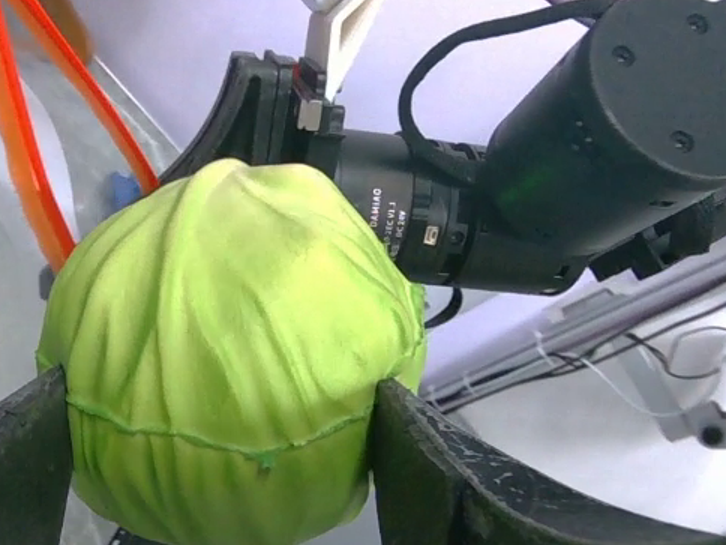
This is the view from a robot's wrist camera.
Q1. Tell me how far it is between the spot at (263,38) and the spot at (690,382).
(A) 0.32 m
(B) 0.67 m
A1. (B)

Q2. Where along the depth axis is the spot at (678,12), counting from the camera?
(A) 1.26 m
(B) 0.19 m
(C) 0.36 m
(D) 0.67 m
A2. (B)

Q3. which of the spot at (615,125) and the spot at (263,38) does the camera see from farther away
(A) the spot at (615,125)
(B) the spot at (263,38)
A3. (B)

Q4. The spot at (233,317) to the spot at (696,508), how far?
(A) 2.40 m
(B) 1.27 m
(C) 0.36 m
(D) 0.67 m
A4. (B)

Q5. Say the depth of the spot at (690,382).
(A) 0.87 m
(B) 1.37 m
(C) 0.55 m
A5. (A)

